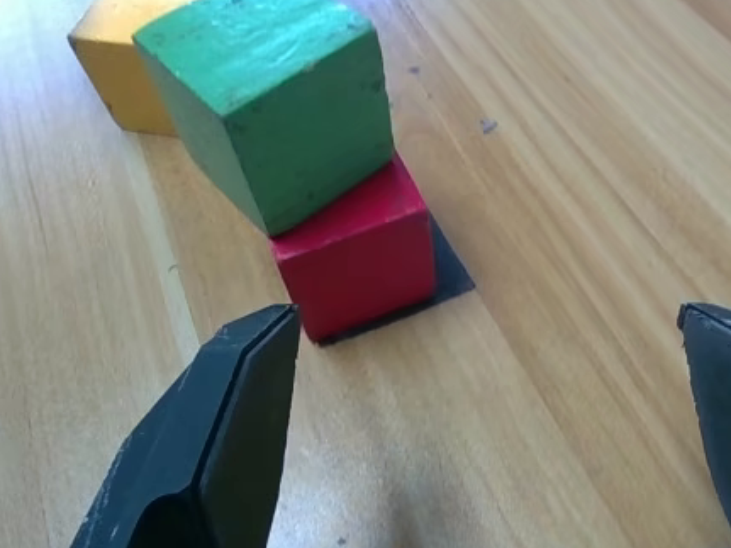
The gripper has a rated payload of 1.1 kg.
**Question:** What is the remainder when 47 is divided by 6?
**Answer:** Five

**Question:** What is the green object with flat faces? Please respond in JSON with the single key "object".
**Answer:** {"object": "block"}

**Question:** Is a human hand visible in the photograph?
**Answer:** No, none is visible.

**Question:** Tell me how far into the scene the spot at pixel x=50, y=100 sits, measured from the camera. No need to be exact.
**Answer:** 28 cm

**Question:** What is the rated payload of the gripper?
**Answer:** The rated payload of the gripper is 1.1 kg.

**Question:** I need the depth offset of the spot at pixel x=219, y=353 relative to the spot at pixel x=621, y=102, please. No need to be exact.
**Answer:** -13 cm

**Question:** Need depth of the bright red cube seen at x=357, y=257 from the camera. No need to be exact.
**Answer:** 17 cm

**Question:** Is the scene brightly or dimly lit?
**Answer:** Brightly lit

